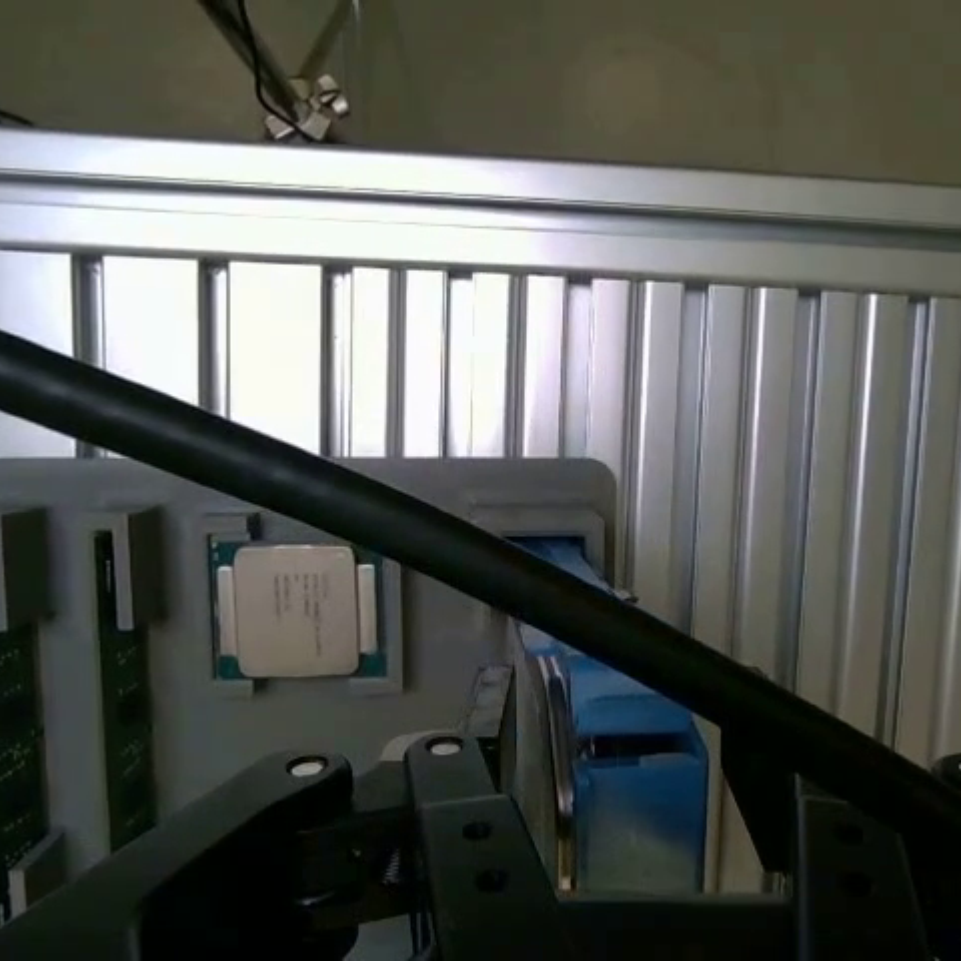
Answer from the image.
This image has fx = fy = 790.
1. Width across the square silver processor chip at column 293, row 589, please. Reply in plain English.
Close to 1.5 in.
